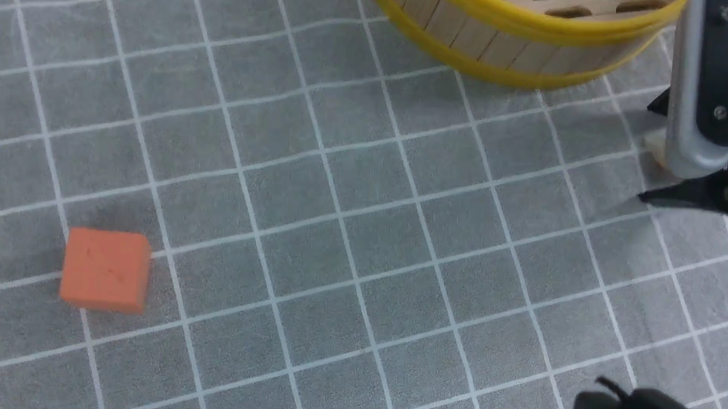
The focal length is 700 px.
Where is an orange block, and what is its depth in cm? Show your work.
Pixel: (107, 254)
Edges: (100, 309), (110, 231)
Apparent span = sqrt((110 - 100)**2 + (309 - 231)**2) = 79 px
True span ~ 4.0 cm
Depth = focal length * true span / apparent span = 700 * 4.0 / 79 = 35.4 cm
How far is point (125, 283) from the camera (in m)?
0.35
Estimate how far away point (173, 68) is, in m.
0.42
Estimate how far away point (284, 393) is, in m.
0.39
